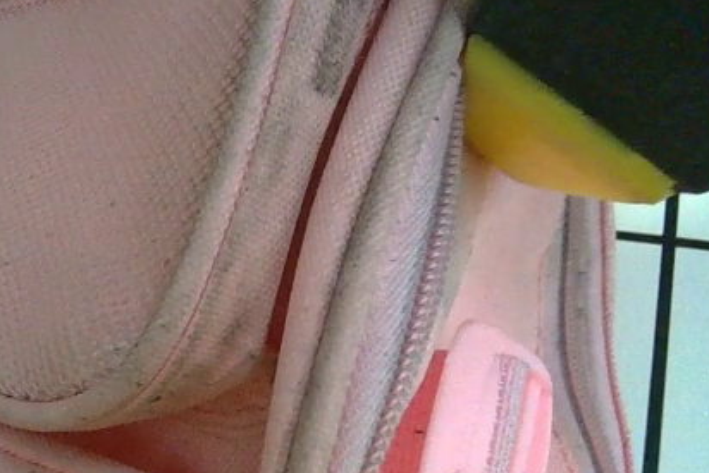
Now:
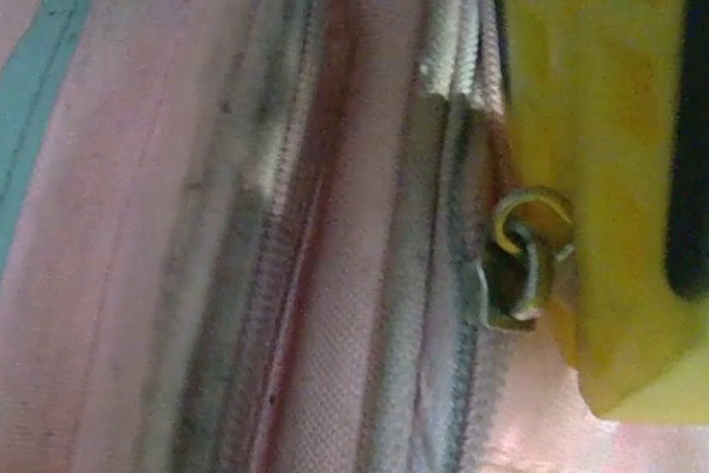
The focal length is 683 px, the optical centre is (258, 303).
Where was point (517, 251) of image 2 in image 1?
moved
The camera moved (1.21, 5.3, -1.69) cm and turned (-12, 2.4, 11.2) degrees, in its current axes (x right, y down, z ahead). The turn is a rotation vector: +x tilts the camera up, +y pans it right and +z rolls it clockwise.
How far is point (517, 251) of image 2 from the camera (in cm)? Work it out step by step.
In image 1: it moved, so can't triangulate
Estimated depth ≈ 7.8 cm
